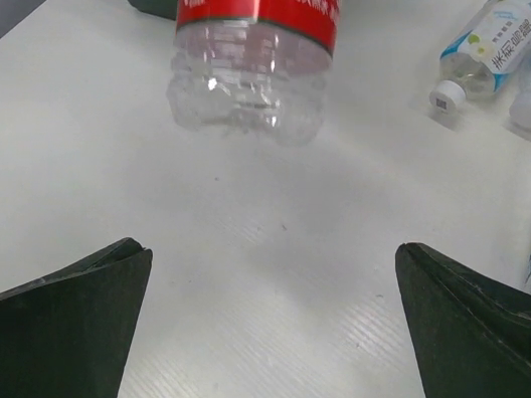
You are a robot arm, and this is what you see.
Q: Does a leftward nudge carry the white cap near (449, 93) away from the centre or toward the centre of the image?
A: toward the centre
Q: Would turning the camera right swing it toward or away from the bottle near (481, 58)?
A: toward
